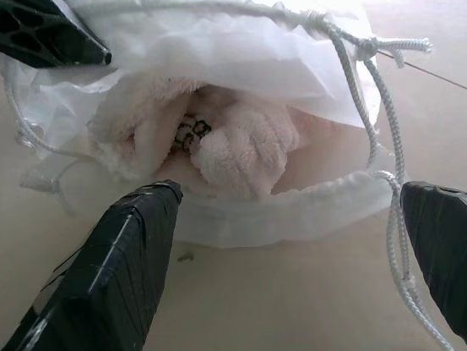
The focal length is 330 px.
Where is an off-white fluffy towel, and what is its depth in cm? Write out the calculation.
Position in the image: (239, 161)
Edges: (94, 116), (288, 154)
Apparent span = sqrt((288 - 94)^2 + (154 - 116)^2) = 198 px
Actual span: about 8.7 cm
Depth = focal length * actual span / apparent span = 330 * 8.7 / 198 = 14.5 cm
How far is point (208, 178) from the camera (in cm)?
15.4
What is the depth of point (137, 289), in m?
0.066
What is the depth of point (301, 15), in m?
0.099
